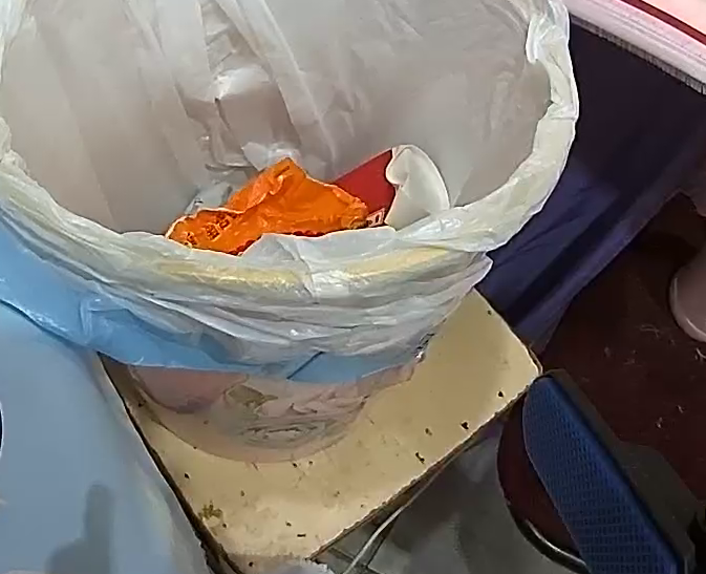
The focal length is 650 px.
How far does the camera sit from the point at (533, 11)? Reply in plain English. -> That's 26.8 cm.
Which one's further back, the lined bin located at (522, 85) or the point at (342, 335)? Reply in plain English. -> The lined bin located at (522, 85) is further away.
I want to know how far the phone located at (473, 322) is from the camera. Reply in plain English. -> I can't see the phone here.
